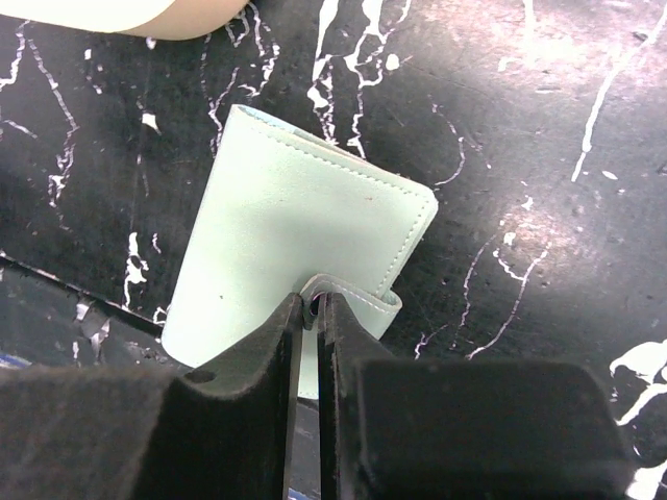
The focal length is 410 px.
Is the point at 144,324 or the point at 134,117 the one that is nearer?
the point at 134,117

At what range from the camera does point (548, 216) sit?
0.141m

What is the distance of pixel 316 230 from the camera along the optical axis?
0.453 ft

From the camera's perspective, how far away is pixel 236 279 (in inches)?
5.88

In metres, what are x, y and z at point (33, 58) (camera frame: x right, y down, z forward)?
(-0.123, -0.080, 0.167)

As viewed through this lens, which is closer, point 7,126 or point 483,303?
point 483,303

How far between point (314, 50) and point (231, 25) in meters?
0.031

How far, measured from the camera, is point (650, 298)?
142mm

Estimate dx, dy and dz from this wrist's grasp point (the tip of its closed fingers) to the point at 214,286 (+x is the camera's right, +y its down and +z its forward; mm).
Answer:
(-36, -5, 2)

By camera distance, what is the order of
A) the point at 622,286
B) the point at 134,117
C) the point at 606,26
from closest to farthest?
the point at 606,26
the point at 622,286
the point at 134,117

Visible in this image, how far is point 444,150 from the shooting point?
5.56 inches

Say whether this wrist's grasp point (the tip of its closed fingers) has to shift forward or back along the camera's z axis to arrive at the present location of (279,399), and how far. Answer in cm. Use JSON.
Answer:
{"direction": "back", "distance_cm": 7.6}

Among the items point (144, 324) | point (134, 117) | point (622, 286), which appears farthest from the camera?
point (144, 324)

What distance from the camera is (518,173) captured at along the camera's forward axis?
0.452 ft

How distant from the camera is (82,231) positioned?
7.62 inches

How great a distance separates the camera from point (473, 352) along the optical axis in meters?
0.167

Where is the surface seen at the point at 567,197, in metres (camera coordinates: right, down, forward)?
(0.079, -0.019, 0.137)

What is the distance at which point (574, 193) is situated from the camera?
13.6 centimetres

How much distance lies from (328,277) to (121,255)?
11.0 centimetres

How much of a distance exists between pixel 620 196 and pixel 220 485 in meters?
0.145

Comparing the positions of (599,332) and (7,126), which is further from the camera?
(7,126)

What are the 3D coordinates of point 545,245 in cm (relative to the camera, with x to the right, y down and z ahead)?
(7.5, -0.3, 14.4)

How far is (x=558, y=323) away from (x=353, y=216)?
8.9cm

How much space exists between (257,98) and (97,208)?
0.096 m

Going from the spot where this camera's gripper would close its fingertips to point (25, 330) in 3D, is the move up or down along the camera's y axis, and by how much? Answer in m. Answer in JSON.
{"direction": "down", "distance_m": 0.028}

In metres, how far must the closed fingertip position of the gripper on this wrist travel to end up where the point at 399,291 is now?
0.037

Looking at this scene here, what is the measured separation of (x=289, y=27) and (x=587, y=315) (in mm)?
148
